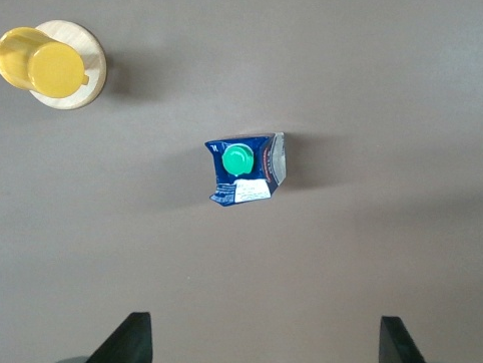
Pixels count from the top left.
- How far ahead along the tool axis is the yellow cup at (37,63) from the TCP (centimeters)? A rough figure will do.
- 29 centimeters
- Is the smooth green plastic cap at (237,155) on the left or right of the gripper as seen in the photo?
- left
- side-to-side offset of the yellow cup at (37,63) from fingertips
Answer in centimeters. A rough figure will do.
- left by 28 centimeters
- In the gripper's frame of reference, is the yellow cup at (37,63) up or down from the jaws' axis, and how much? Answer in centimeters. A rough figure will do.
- up by 18 centimeters
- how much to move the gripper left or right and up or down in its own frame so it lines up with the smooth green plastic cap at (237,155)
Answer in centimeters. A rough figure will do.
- left by 4 centimeters; up by 8 centimeters
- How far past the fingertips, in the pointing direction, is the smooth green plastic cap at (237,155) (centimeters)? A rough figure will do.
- 25 centimeters
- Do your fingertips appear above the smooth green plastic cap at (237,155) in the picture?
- no
